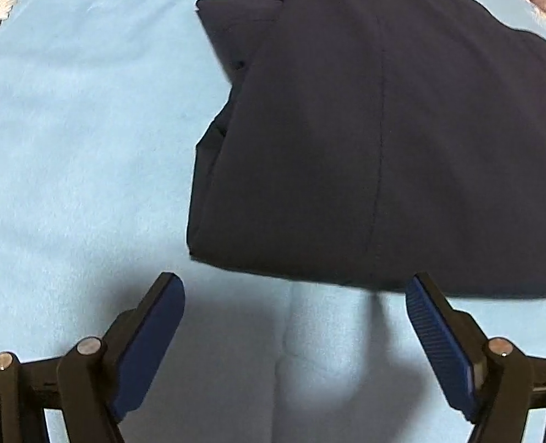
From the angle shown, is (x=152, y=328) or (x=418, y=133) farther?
(x=418, y=133)

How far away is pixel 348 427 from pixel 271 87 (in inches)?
5.78

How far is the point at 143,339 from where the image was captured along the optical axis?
8.3 cm

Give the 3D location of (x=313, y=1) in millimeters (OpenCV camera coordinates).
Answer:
(22, -127, 167)

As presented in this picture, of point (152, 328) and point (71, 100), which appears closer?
point (152, 328)

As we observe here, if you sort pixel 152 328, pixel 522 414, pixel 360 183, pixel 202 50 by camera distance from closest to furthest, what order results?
pixel 522 414 → pixel 152 328 → pixel 360 183 → pixel 202 50

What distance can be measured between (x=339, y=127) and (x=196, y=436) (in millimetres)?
134

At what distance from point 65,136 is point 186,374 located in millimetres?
122

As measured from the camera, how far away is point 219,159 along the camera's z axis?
0.437ft

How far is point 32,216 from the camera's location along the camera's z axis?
12.2 centimetres

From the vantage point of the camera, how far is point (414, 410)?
118 millimetres

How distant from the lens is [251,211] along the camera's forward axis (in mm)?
127

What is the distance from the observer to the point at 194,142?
0.153 metres

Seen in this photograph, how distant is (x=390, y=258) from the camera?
12.7 centimetres

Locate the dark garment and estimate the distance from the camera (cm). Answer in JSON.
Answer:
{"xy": [436, 137], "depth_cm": 14.5}

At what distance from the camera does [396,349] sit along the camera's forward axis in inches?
5.07

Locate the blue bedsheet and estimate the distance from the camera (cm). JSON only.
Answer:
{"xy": [40, 137], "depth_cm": 13.7}

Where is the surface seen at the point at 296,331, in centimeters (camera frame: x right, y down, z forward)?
(0.9, 4.2, 12.6)

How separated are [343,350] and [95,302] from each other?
0.319 ft
